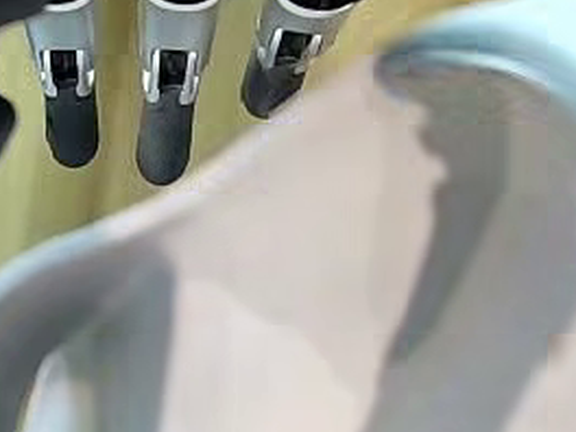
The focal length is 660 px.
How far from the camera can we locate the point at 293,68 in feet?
0.431

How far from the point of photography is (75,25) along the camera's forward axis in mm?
120

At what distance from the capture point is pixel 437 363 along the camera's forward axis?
140 mm

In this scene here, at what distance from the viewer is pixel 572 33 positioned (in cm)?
13.5

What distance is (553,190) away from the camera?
138 mm

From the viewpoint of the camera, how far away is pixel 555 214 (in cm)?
13.8

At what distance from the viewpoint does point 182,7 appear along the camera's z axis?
0.383ft

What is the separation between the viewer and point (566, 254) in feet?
0.452
